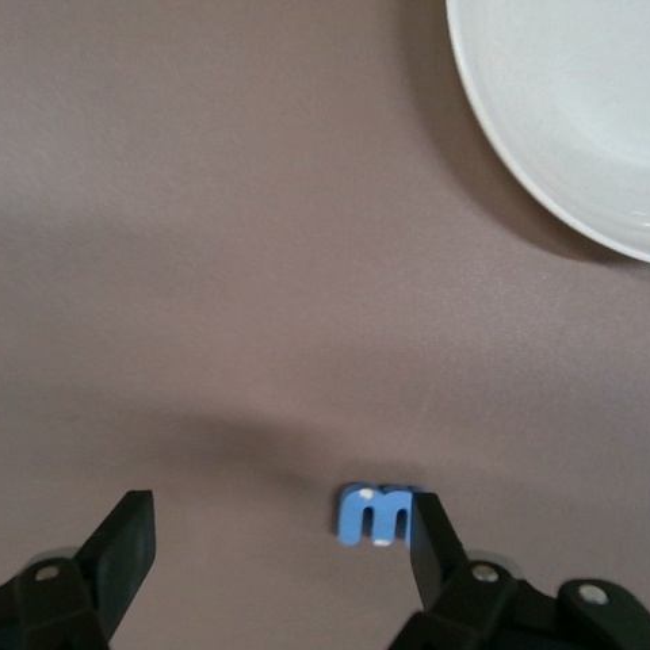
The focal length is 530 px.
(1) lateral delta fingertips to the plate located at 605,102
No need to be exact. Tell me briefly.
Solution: Approximately 12 centimeters right.
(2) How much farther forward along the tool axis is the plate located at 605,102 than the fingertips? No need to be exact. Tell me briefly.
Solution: Looks like 5 centimeters.
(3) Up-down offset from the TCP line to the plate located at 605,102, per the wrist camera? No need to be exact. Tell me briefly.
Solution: 15 centimeters up.
